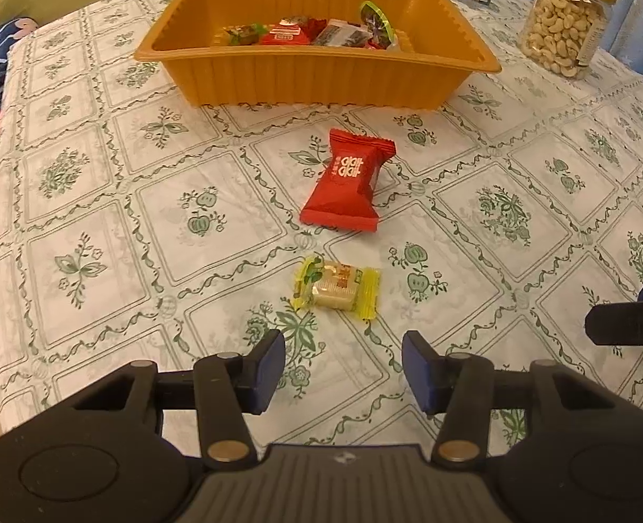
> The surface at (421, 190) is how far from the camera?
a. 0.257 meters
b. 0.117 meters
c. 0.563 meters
a
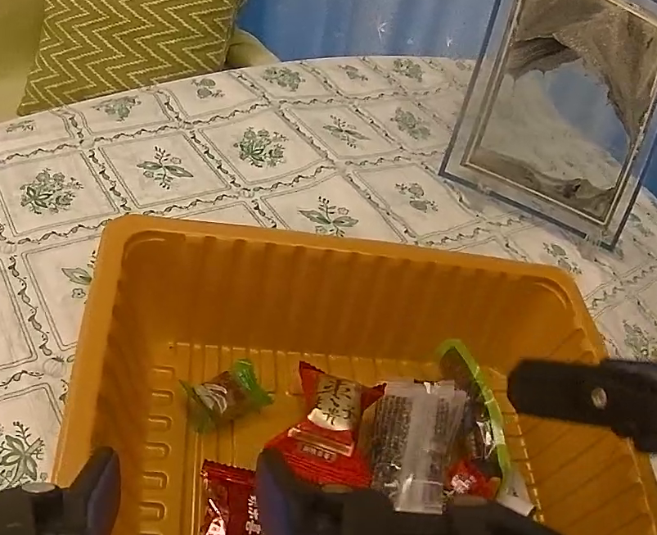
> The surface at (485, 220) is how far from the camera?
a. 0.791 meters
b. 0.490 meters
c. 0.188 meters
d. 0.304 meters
b
